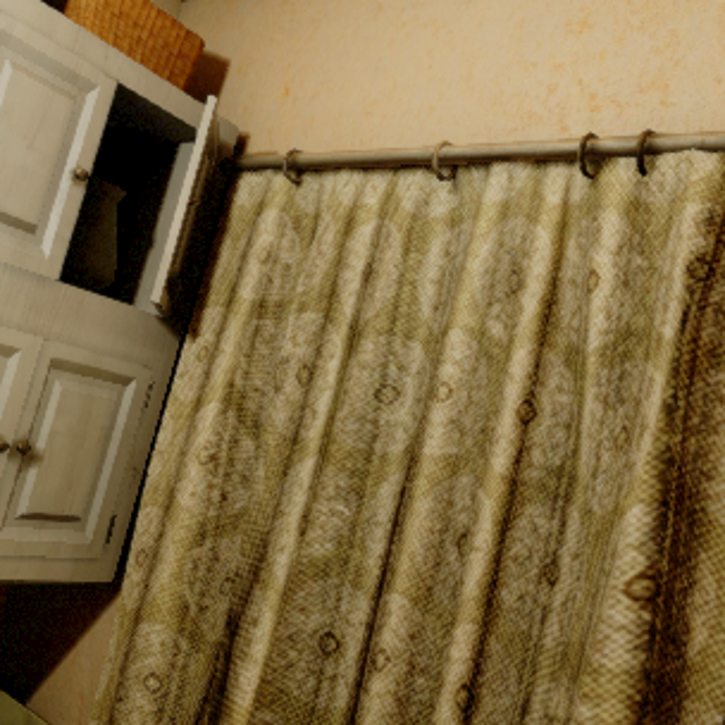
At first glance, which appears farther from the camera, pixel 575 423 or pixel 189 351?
pixel 189 351

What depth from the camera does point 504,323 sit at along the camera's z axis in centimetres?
126

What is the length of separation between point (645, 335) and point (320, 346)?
640 mm

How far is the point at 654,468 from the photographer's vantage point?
960mm

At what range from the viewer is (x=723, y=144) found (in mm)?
1042

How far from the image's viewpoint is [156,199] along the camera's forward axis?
2.00 meters

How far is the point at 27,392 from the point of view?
1635 millimetres

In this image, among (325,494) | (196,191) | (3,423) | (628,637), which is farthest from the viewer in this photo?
(196,191)

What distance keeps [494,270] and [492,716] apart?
71 centimetres

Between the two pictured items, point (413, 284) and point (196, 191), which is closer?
point (413, 284)

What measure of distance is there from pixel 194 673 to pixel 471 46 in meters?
1.39

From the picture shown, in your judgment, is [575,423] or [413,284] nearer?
[575,423]

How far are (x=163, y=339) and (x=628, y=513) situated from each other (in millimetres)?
1222

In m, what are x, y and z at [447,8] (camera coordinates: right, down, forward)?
(0.19, -0.76, 1.65)

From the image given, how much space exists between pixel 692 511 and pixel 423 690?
543mm

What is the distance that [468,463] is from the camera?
125 centimetres

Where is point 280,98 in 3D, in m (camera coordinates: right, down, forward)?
(-0.19, -0.65, 1.94)

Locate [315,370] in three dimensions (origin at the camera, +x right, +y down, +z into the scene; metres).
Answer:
(-0.08, 0.02, 1.46)

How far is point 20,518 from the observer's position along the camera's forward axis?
1.67 metres

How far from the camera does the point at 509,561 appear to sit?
1.14m

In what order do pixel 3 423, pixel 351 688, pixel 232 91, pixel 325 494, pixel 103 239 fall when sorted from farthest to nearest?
pixel 232 91 > pixel 103 239 > pixel 3 423 > pixel 325 494 > pixel 351 688

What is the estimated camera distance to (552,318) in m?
1.18

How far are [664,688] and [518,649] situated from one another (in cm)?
25
